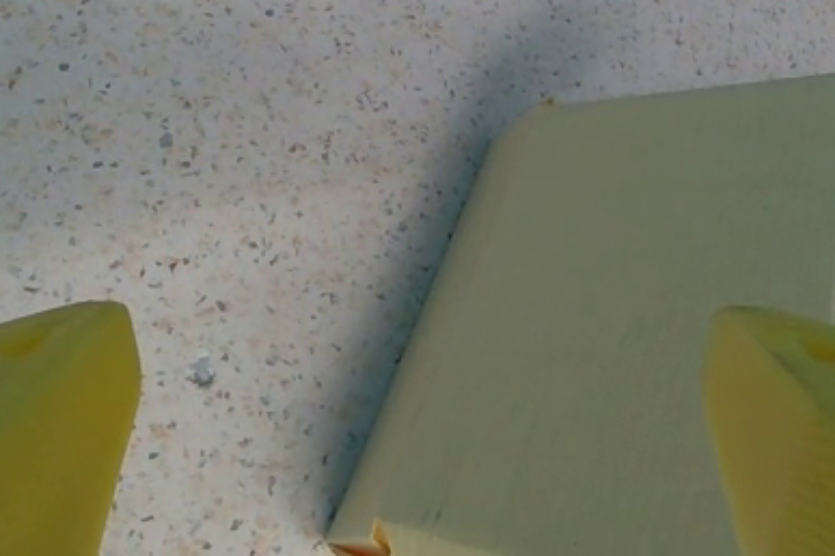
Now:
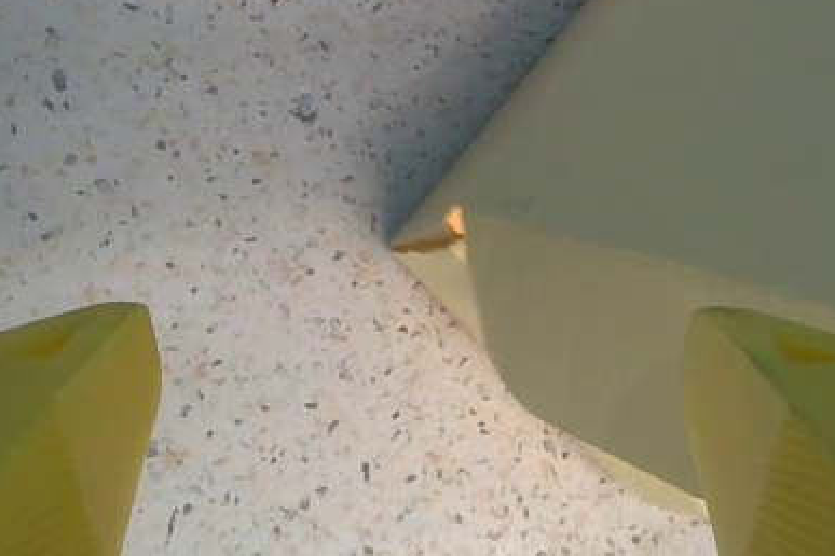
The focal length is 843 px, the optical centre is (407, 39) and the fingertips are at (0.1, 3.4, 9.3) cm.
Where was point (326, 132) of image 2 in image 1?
[224, 395]
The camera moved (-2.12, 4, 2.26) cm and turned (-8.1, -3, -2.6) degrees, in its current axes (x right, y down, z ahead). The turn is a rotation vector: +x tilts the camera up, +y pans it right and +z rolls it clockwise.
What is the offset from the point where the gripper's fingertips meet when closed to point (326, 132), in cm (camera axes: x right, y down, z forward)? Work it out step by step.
Same point in image 1: (224, 395)
Lens distortion: small
Without the rotation = (224, 395) rotated by (8.1, 3, 2.6) degrees = (265, 252)
Disparity in y = 252 − 132 = 120 px
Pixels from centre = 252 − 39 = 213 px
Depth = (focal length × move down − pixels from centre × move ahead) ÷ disparity = (843 × 4 − 213 × 2.26) ÷ 120 = (3372 − 481.38) ÷ 120 = 2890.62 ÷ 120 = 24.1 cm
Right of the camera = (x − centre x) × depth ÷ focal length = (326 − 407) × 24.1 ÷ 843 = -2.3 cm
Down from the camera = (y − centre y) × depth ÷ focal length = (132 − 39) × 24.1 ÷ 843 = 2.7 cm
From the fingertips = (right, down, depth) − fingertips = (-2.3, 2.7, 24.1) − (0.1, 3.4, 9.3) = (-2.4, -0.7, 14.8) cm
Between the fingers? no
